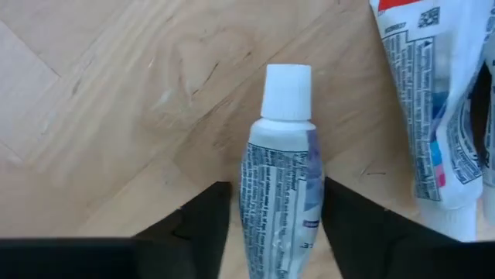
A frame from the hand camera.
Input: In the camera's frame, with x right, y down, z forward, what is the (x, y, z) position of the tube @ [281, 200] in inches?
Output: 0.4, 0.7, 3.2
